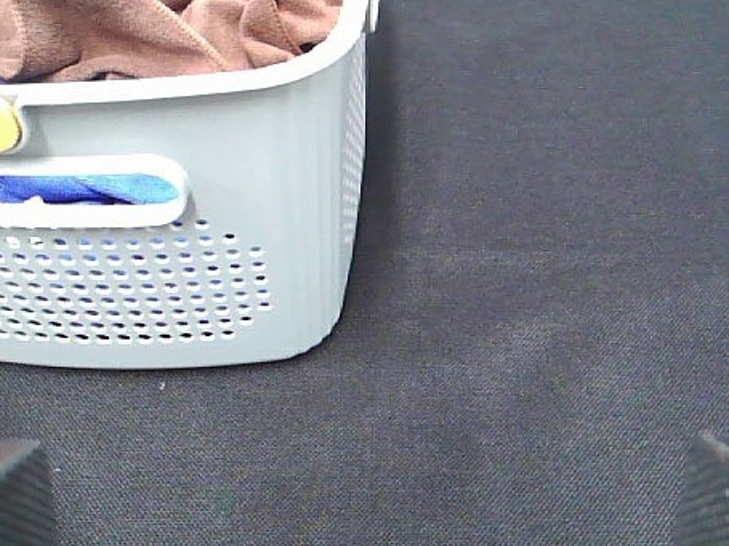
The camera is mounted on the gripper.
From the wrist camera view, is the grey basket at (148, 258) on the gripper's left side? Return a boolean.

True

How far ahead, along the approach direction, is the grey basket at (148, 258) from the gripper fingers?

22.6 centimeters forward.

